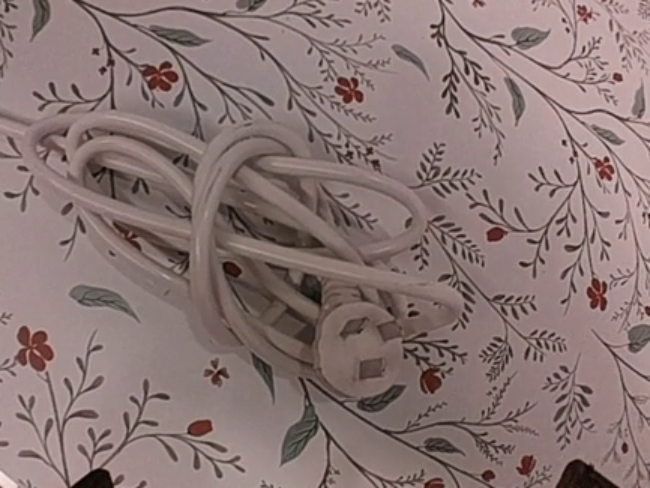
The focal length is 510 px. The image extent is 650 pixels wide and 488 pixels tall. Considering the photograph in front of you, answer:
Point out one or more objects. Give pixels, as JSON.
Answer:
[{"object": "coiled white cord", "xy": [240, 227]}]

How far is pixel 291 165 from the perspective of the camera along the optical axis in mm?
196

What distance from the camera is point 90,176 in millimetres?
201

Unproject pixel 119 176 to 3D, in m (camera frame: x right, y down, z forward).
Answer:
(-0.088, -0.029, 0.207)

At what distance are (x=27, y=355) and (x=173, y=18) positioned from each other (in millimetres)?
165

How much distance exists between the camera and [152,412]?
0.664 ft

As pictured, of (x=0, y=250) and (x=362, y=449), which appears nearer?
(x=0, y=250)

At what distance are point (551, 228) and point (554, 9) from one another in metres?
0.141

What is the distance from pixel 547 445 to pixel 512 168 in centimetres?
15.3

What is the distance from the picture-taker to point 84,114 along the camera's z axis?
202mm

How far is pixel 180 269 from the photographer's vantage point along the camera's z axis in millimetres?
210

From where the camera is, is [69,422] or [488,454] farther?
[488,454]

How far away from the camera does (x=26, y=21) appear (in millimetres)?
199

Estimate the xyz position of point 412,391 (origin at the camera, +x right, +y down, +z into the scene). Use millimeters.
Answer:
(41, 69, 232)

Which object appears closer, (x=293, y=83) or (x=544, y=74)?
(x=293, y=83)

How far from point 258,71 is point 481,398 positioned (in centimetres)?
19.2

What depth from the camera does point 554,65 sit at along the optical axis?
0.890 ft

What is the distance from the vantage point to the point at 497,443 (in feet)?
0.794
